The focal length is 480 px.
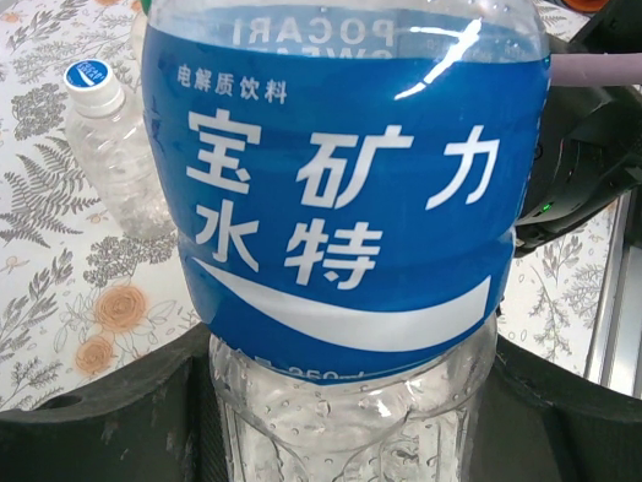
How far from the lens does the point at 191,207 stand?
6.8cm

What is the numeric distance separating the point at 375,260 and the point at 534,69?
33 mm

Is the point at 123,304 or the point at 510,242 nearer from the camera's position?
the point at 510,242

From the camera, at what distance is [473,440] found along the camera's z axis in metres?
0.10

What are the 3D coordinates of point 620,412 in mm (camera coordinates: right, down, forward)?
(42, 24, 64)

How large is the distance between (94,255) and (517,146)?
1.382 ft

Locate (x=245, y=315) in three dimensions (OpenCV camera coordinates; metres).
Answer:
(-0.011, 0.011, 0.072)

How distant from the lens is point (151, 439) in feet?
0.25

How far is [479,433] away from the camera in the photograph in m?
0.10

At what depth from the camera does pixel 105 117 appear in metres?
0.32

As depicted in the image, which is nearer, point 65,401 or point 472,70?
point 472,70

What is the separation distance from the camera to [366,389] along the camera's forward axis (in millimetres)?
84

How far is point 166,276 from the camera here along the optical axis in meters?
0.42

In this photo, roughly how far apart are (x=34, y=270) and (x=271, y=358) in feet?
1.35

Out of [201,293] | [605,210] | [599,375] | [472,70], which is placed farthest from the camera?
[605,210]

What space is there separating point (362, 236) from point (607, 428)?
0.04 metres

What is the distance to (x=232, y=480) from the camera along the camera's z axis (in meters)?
0.12

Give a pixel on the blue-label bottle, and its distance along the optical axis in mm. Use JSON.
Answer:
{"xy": [348, 202], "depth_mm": 59}
